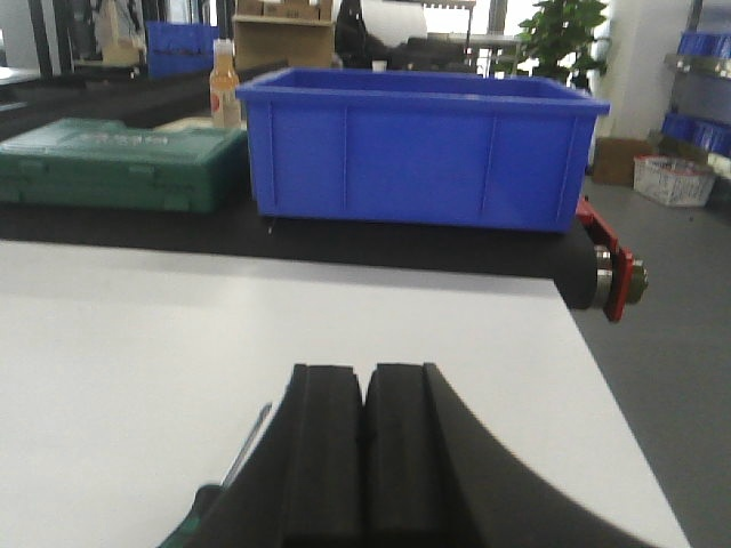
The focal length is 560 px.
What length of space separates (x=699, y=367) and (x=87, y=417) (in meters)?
1.968

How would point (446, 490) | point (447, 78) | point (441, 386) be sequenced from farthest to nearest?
point (447, 78), point (441, 386), point (446, 490)

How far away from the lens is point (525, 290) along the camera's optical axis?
0.711m

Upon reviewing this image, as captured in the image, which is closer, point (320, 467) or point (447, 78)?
point (320, 467)

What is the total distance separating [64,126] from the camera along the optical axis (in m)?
0.983

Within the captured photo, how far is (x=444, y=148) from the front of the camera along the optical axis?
0.751 metres

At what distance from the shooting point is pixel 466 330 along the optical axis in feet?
2.029

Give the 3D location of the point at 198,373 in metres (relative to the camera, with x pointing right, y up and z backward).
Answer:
(-0.152, -0.111, -0.525)

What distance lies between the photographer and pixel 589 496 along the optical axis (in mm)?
402

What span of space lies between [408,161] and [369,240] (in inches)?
4.72

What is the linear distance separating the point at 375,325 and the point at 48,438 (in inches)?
12.58

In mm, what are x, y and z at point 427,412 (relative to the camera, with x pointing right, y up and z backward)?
(11, -28, -101)

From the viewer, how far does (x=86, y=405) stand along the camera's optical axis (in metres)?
0.475

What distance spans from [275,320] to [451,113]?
34.5 cm

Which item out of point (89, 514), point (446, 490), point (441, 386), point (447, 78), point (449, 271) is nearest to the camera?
point (446, 490)

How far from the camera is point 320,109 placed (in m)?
0.747

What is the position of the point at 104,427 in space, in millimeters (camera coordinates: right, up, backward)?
(-203, -137, -450)

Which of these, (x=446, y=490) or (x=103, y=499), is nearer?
(x=446, y=490)

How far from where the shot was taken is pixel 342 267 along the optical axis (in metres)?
0.763

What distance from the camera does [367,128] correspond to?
75.2 cm

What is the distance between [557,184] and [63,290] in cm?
63.0

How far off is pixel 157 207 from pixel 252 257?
0.539 ft

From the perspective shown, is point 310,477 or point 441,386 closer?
point 310,477
